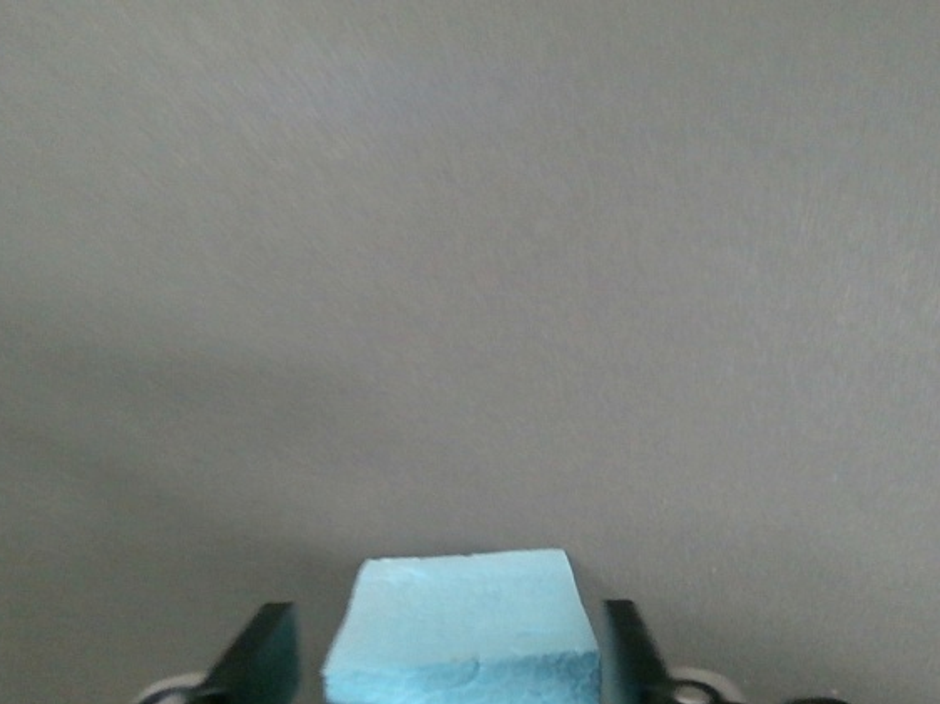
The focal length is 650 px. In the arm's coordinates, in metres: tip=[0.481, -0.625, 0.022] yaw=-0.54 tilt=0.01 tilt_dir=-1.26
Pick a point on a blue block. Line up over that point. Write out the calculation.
Blue block: pixel (462, 664)
Spot straight below the gripper: (451, 653)
Gap right in the image: about 0.004 m
Gap up in the image: about 0.011 m
Image right, in the arm's axes = (cos(yaw), sin(yaw)) = (cos(-0.54), sin(-0.54)) = (0.858, -0.514)
Image up, in the arm's axes = (-sin(yaw), cos(yaw)) = (0.514, 0.858)
Move = gap right * image right + gap up * image up = 0.004 * (0.858, -0.514) + 0.011 * (0.514, 0.858) = (0.009, 0.007) m
New position = tip + move = (0.481, -0.625) + (0.009, 0.007) = (0.490, -0.618) m
Length of the move = sqrt(0.009^2 + 0.007^2) = 0.011 m
Lined up before moving (within 0.02 m)? 0.011 < 0.02, so yes
